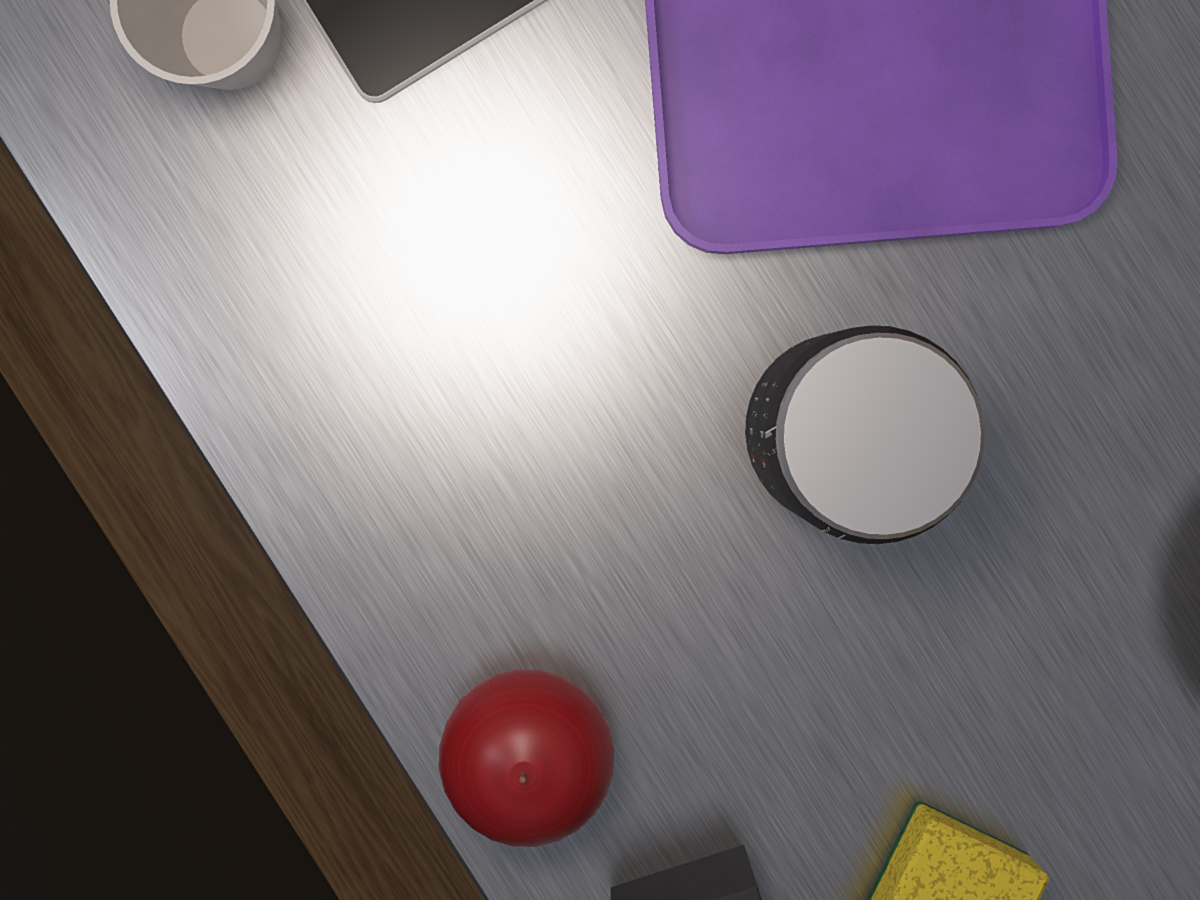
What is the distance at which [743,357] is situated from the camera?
2.805 ft

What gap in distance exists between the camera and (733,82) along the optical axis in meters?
0.848

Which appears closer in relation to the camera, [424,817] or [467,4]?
[467,4]

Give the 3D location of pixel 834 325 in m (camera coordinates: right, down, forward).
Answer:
(0.109, -0.058, 0.855)

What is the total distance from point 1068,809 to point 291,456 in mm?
400

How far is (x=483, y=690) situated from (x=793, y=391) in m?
0.200

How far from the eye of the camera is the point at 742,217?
850mm

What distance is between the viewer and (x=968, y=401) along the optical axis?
2.387 ft

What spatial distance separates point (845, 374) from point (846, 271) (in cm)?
13.8

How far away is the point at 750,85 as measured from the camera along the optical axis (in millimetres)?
848

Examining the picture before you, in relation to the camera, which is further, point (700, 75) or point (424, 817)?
point (424, 817)

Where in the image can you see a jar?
(866, 433)

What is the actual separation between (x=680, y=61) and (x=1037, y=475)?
10.00 inches

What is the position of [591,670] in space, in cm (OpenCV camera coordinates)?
(-0.4, 10.3, 86.0)

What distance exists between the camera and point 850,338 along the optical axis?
2.390 feet

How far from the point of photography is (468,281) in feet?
2.801

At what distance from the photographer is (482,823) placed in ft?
2.626
